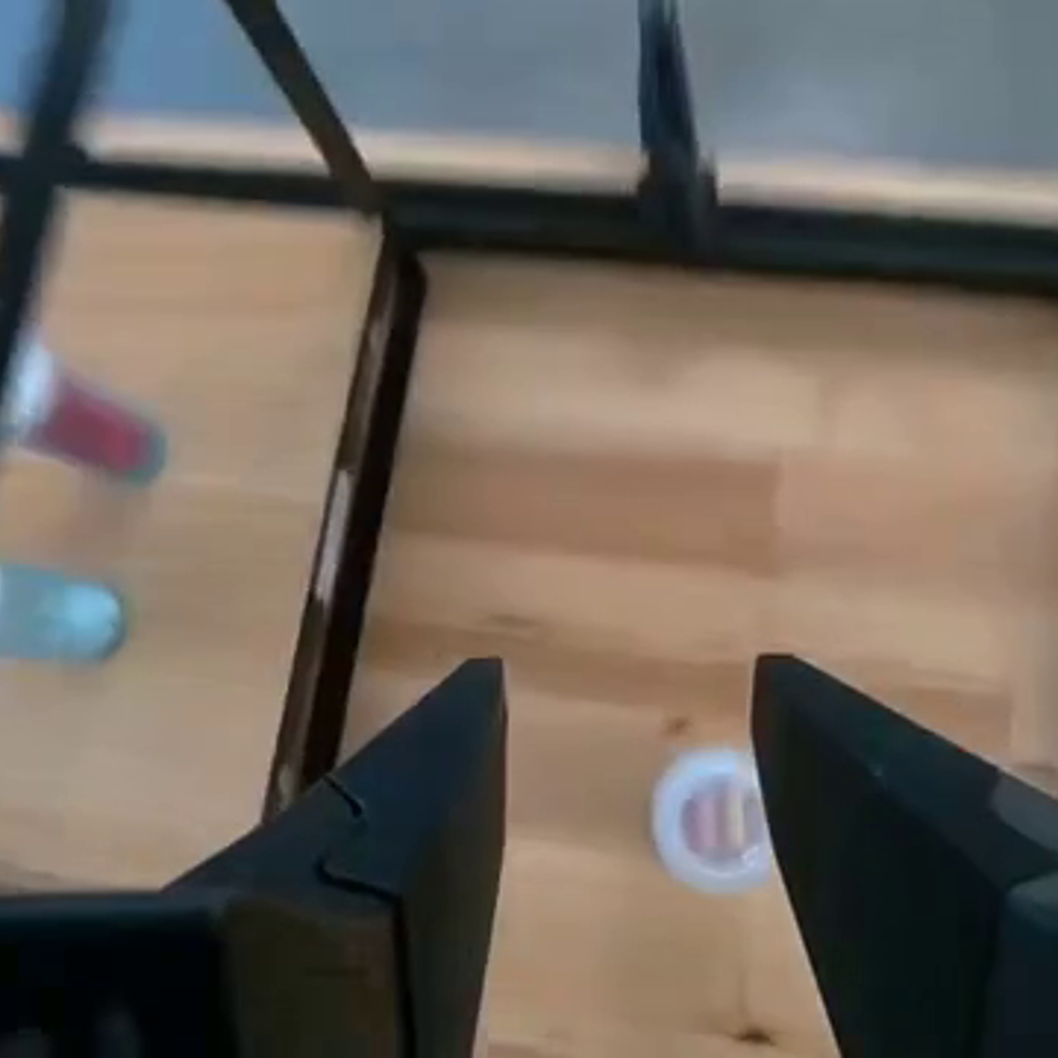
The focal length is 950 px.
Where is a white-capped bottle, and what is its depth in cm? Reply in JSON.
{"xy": [712, 818], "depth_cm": 28.4}
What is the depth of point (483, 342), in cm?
32.4
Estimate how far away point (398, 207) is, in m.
0.319
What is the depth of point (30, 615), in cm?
24.2
